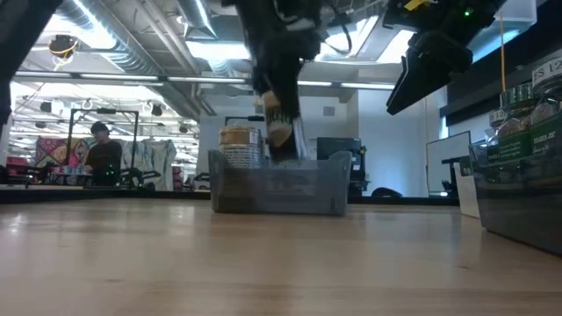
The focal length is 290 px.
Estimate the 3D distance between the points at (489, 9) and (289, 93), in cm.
25.1
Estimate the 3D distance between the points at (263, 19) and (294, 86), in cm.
10.9
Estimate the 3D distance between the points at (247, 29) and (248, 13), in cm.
2.5
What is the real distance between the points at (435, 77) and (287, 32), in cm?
21.8
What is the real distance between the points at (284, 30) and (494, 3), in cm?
25.9
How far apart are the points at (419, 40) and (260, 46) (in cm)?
22.4
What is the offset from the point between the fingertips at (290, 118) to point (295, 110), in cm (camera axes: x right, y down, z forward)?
0.7, -0.7, -3.4
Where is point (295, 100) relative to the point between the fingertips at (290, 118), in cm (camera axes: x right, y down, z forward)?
0.7, -2.1, -3.8
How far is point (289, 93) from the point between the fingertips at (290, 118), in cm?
5.3
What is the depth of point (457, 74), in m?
0.296
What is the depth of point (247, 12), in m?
0.423
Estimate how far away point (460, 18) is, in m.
0.324
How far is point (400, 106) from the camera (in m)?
0.357
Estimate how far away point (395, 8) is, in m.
0.330
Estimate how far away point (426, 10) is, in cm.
32.8
